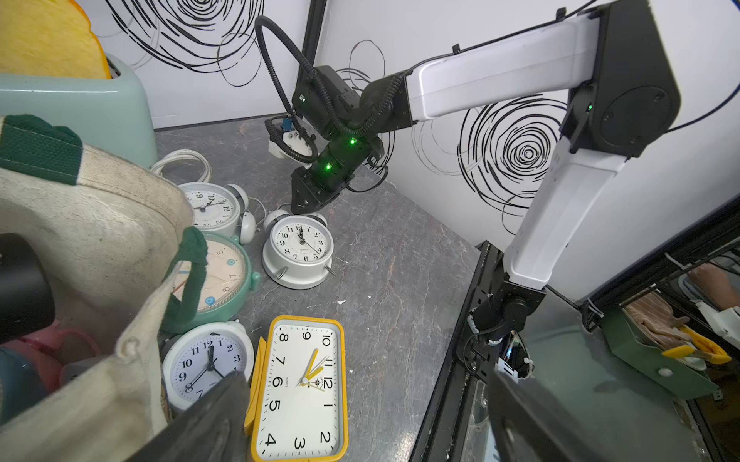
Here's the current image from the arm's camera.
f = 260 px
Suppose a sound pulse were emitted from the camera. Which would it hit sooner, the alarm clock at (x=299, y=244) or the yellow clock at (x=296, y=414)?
The yellow clock.
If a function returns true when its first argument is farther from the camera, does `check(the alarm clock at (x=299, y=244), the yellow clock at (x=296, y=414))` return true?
Yes.
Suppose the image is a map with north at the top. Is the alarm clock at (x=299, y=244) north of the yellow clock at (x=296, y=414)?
Yes.
